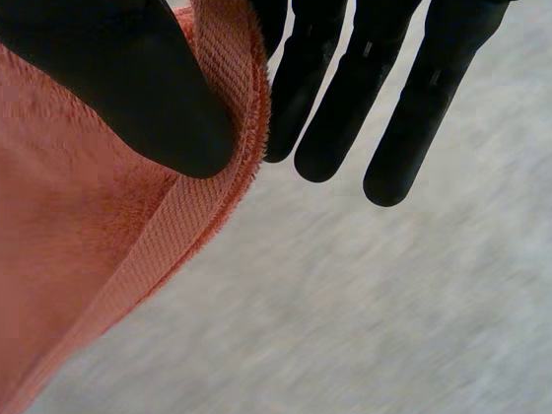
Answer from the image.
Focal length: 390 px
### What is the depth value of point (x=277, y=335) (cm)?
51.7

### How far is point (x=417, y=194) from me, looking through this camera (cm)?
58.4

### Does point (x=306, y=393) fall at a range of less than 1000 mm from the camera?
Yes

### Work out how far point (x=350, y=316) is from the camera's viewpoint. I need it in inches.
21.1

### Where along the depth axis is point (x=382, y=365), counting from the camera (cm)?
53.0

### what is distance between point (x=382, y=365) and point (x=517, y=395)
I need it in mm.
195

